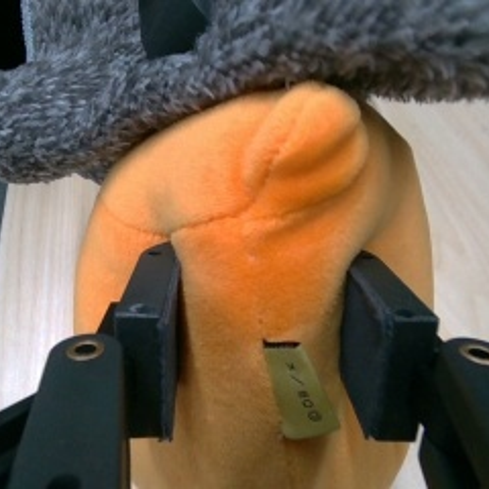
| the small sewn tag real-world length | 1.8 cm. |
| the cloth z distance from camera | 8.1 cm. |
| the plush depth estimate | 7.5 cm. |
